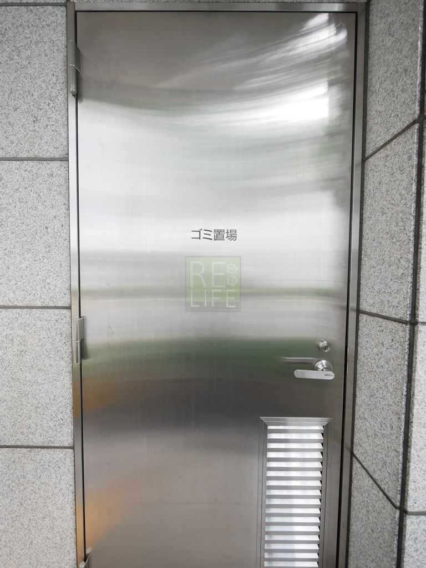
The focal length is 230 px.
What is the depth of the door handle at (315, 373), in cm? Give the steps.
Endpoints: (282, 361), (331, 363)
True size ≈ 14.8 cm
Apparent size = √((331 - 282)² + (363 - 361)²) = 49 px
Distance from the camera = focal length × true size / apparent size = 230 × 14.8 / 49 = 69.5 cm
